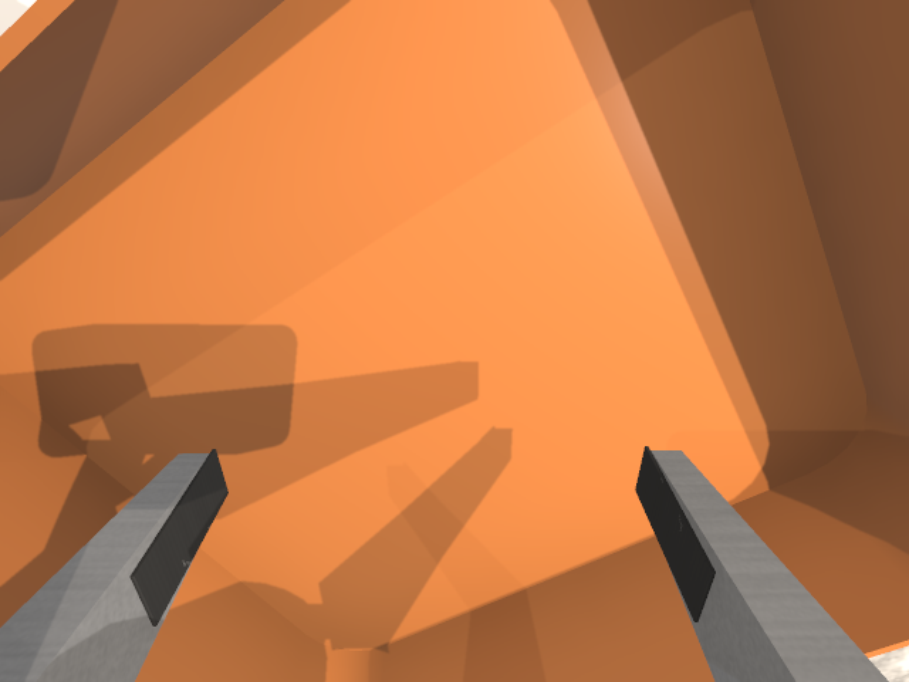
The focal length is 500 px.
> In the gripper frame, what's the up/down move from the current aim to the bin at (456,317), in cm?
Shift 1.1 cm up to line up.
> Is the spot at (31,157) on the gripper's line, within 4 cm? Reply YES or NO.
NO
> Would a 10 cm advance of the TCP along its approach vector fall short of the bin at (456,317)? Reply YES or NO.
NO
